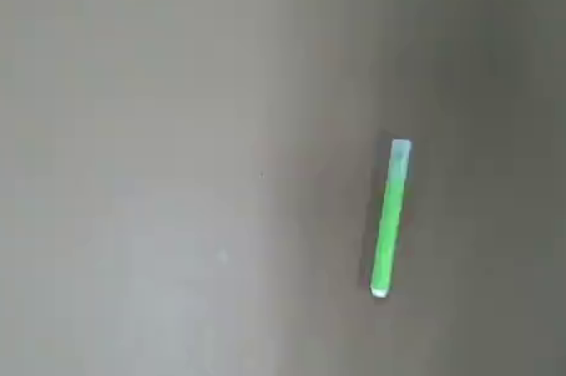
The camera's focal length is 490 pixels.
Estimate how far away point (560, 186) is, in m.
0.407
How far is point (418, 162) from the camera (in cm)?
40.6
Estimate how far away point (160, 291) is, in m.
0.428
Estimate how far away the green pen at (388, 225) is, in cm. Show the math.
Real size ≈ 13.4 cm
Edges: (378, 297), (402, 139)
Size in the image = √((402 - 378)² + (297 - 139)²) = 160 px
Distance = focal length × real size / size in the image = 490 × 13.4 / 160 = 41.0 cm
